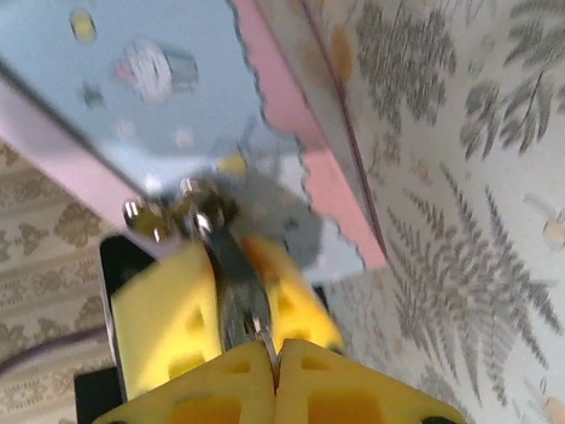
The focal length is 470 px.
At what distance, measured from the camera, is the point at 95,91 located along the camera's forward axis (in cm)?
11.3

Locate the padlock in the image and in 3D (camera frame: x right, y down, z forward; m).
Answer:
(236, 302), at (-0.011, 0.022, 0.114)

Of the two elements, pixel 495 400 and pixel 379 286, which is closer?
pixel 495 400

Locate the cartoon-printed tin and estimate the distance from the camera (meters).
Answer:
(86,32), 0.100 meters

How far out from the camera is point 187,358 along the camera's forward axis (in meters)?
0.116

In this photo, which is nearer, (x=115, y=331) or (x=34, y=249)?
(x=115, y=331)

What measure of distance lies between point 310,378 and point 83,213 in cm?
69.3

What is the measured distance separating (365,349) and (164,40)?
0.349 metres

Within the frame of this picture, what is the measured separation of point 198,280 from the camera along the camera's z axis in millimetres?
116

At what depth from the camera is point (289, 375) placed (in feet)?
0.254

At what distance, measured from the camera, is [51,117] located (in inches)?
4.55

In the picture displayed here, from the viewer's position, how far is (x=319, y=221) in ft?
0.539

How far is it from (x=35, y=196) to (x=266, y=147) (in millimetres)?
669

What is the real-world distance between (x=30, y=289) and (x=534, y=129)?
70.9cm

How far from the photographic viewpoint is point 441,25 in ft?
0.516

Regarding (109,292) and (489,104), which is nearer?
(489,104)

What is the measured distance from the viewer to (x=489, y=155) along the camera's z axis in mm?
153

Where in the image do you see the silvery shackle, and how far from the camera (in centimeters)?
(182, 214), 14.5 centimeters

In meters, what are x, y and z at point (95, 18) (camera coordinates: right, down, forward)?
(-0.040, -0.042, 0.098)

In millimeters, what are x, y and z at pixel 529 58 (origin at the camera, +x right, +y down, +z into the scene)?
(65, -41, 123)
